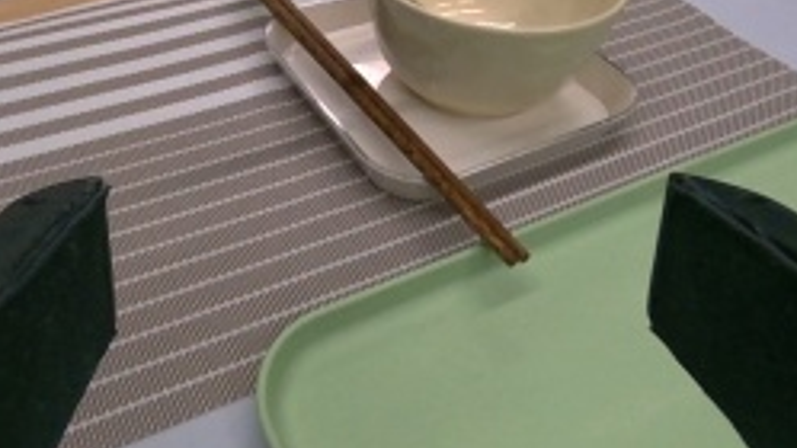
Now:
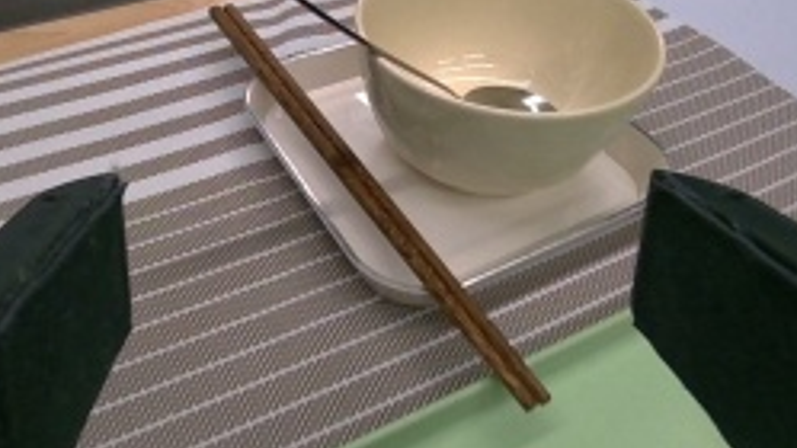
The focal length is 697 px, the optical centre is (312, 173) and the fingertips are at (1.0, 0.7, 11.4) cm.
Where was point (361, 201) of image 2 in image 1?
[369, 113]
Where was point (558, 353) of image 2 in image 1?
[538, 229]
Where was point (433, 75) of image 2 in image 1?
[433, 11]
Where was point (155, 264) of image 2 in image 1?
[190, 167]
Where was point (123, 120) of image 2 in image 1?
[155, 56]
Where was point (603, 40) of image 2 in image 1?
out of view
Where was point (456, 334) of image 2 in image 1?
[451, 221]
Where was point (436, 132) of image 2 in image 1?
[437, 59]
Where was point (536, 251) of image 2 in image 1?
[522, 152]
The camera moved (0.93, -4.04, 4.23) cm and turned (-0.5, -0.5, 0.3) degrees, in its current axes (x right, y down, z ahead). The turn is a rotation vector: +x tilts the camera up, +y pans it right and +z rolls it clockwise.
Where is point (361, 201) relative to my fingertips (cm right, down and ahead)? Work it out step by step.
Match in image 1: (369, 113)
Lens distortion: small
Corrected for the turn = (369, 113) rotated by (0.5, 0.5, -0.3) degrees = (375, 107)
Shift in y = 107 − 201 = -94 px
Pixels from centre = 107 − 173 = -66 px
Depth = (focal length × move down − pixels from centre × move ahead) ÷ shift = (697 × (-4.04) − (-66) × 4.23) ÷ (-94) = (-2815.88 − (-279.18)) ÷ (-94) = -2536.7 ÷ (-94) = 27.0 cm
Right of the camera = (x − centre x) × depth ÷ focal length = (361 − 312) × 27.0 ÷ 697 = 1.9 cm
Down from the camera = (y − centre y) × depth ÷ focal length = (201 − 173) × 27.0 ÷ 697 = 1.1 cm
Offset = (right, down, depth) − fingertips = (1.9, 1.1, 27.0) − (1.0, 0.7, 11.4) = (0.9, 0.4, 15.6) cm
Between the fingers? no
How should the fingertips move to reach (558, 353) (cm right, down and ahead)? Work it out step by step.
Match in image 1: (538, 229)
Lens distortion: small
Corrected for the turn = (538, 229) rotated by (0.5, 0.5, -0.3) degrees = (545, 222)
Shift in y = 222 − 353 = -131 px
Pixels from centre = 222 − 173 = 49 px
Depth = (focal length × move down − pixels from centre × move ahead) ÷ shift = (697 × (-4.04) − 49 × 4.23) ÷ (-131) = (-2815.88 − 207.27) ÷ (-131) = -3023.15 ÷ (-131) = 23.1 cm
Right of the camera = (x − centre x) × depth ÷ focal length = (558 − 312) × 23.1 ÷ 697 = 8.2 cm
Down from the camera = (y − centre y) × depth ÷ focal length = (353 − 173) × 23.1 ÷ 697 = 6.0 cm
Offset = (right, down, depth) − fingertips = (8.2, 6.0, 23.1) − (1.0, 0.7, 11.4) = (7.2, 5.3, 11.7) cm
Between the fingers? no
